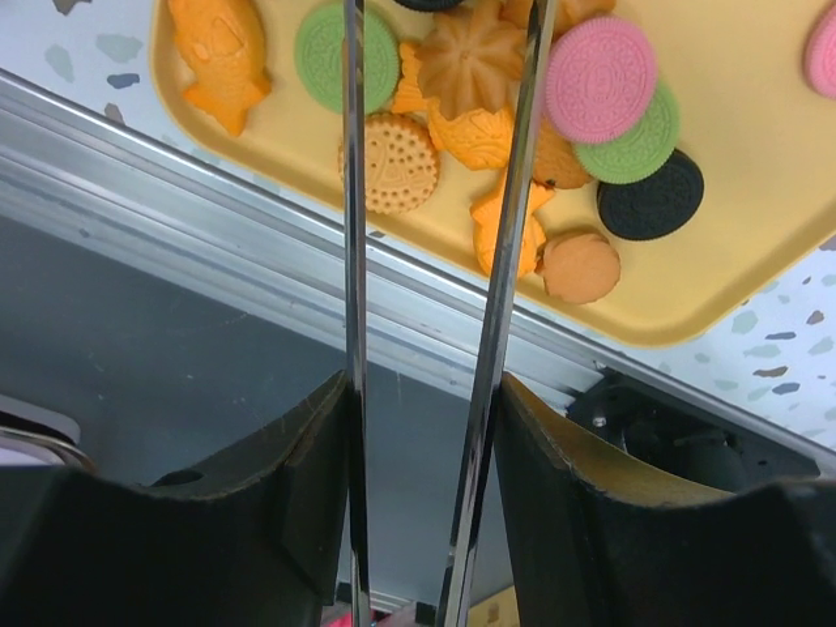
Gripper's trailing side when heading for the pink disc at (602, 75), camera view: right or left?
Left.
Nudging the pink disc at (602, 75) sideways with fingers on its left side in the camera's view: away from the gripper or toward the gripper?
Away from the gripper.
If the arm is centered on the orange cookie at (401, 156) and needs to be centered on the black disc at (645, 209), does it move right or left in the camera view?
Right.
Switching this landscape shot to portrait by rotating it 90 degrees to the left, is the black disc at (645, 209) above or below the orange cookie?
Above.
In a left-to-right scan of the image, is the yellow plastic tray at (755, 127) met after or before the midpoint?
After.
